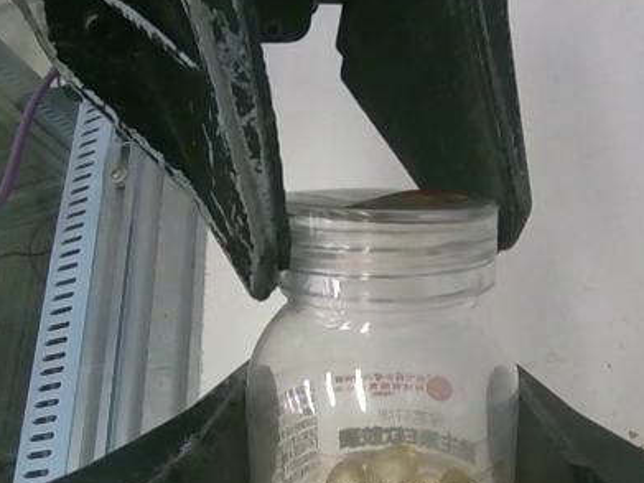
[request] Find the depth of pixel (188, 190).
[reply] 12.0 centimeters
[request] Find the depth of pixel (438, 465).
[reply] 9.6 centimeters
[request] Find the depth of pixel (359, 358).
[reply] 9.7 centimeters
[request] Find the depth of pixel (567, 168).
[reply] 36.1 centimeters
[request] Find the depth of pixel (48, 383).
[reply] 42.6 centimeters
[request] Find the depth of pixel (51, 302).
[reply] 46.0 centimeters
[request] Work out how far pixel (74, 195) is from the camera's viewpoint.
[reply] 50.4 centimeters
